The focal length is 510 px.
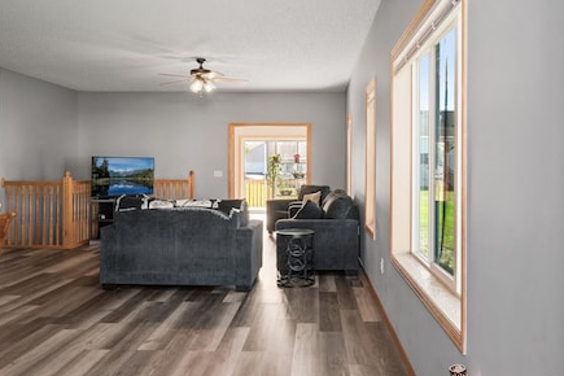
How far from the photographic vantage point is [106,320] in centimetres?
412

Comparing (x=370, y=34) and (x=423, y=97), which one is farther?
(x=370, y=34)

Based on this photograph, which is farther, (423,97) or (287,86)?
(287,86)

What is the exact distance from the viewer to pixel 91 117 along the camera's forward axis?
9713 mm

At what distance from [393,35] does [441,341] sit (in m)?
2.25

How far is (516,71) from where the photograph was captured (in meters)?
1.43

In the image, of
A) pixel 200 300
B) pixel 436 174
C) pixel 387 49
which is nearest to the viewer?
pixel 436 174

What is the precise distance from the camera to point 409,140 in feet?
11.9

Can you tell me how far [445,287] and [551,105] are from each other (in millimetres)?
1696

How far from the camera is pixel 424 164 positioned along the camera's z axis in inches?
140

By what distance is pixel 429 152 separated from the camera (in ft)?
11.0

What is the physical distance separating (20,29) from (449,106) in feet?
15.3

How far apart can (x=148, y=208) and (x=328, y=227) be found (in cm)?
203

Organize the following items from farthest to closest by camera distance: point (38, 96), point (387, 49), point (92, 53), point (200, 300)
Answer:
point (38, 96) → point (92, 53) → point (200, 300) → point (387, 49)

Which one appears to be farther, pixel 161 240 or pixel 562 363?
pixel 161 240

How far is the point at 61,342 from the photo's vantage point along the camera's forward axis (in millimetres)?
3585

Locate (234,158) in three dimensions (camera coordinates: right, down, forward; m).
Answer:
(-0.93, -0.57, 9.88)

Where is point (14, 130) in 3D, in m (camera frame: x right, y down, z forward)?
(-4.10, -0.89, 7.76)

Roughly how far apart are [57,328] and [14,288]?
1607 millimetres

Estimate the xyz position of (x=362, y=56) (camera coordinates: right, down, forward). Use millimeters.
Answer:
(959, -1575, 6071)

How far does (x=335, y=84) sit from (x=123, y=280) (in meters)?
5.15

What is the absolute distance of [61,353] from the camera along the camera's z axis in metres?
3.38

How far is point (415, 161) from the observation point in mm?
3650
